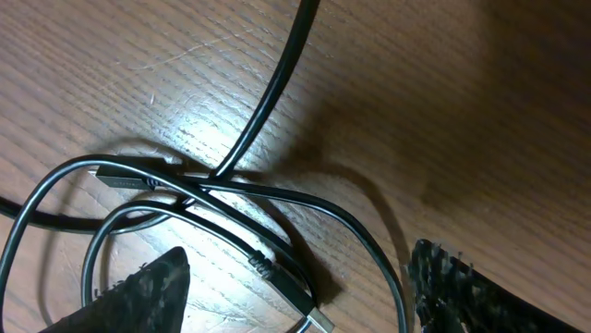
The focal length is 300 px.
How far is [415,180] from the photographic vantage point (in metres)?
0.114

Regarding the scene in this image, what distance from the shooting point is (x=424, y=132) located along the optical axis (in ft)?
0.355

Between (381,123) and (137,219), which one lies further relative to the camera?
(137,219)

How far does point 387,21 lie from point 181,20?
2.86 inches

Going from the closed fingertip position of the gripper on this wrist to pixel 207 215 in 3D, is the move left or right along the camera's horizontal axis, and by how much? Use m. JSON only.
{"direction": "left", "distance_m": 0.037}

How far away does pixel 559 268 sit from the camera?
0.116 m

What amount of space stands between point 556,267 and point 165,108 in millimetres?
166

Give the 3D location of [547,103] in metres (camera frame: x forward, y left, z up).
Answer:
(0.100, -0.086, 0.021)

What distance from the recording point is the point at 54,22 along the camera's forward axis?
0.114 metres

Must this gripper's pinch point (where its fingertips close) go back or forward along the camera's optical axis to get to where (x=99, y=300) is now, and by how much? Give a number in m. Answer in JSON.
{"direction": "back", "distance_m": 0.031}

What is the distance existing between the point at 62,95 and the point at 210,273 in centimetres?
9.8

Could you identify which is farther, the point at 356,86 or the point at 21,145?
the point at 21,145

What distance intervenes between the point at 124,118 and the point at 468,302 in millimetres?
130

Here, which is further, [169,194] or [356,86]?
[169,194]

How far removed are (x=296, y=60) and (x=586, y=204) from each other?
4.62 inches

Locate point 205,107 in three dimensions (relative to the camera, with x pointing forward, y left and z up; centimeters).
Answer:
(11.6, 3.4, 2.2)

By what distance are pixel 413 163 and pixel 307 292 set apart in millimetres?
70

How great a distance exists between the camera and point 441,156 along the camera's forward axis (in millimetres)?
110

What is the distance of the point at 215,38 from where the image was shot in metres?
0.108

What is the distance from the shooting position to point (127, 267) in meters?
0.143

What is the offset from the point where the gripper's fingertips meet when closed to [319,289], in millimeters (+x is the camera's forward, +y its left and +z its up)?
(38, -12, -20)

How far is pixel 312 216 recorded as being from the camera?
4.85 inches

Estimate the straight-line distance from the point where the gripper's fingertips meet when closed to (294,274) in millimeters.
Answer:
38

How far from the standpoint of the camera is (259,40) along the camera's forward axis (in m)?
0.106

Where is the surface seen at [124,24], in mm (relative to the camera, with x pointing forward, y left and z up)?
(111, 63, 52)
